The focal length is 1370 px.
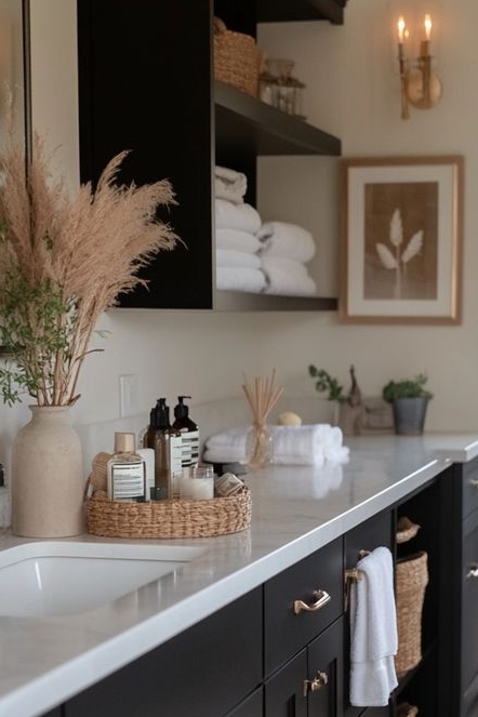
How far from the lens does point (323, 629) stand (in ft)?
9.21

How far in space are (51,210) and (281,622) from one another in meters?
0.89

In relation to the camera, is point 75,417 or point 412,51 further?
point 412,51

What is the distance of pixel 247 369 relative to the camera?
4.55 m

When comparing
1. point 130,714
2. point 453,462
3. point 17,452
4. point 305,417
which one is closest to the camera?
point 130,714

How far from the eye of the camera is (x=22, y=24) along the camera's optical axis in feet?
9.53

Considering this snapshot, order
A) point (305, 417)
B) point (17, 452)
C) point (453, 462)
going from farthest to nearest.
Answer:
point (305, 417)
point (453, 462)
point (17, 452)

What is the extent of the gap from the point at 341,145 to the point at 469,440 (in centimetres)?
111

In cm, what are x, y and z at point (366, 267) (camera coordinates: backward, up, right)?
(-460, 30, 43)

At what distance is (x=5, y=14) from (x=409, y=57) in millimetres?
1960

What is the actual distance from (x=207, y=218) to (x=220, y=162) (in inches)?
47.5

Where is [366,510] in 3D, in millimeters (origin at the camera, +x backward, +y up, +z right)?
(-3039, -340, 284)

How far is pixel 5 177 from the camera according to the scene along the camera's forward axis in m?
2.71

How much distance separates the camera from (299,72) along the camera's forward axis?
4640 mm

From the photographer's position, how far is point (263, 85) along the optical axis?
4060 millimetres

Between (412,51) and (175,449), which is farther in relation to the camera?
(412,51)

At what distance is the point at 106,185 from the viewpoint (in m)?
2.68

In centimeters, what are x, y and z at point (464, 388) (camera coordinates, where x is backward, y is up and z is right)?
(-456, -10, 75)

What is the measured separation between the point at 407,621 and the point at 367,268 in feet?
4.54

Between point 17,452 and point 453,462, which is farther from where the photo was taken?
point 453,462

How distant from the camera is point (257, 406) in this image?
12.6ft

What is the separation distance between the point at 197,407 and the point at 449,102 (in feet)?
4.52

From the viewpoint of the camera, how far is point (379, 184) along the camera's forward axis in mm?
4566
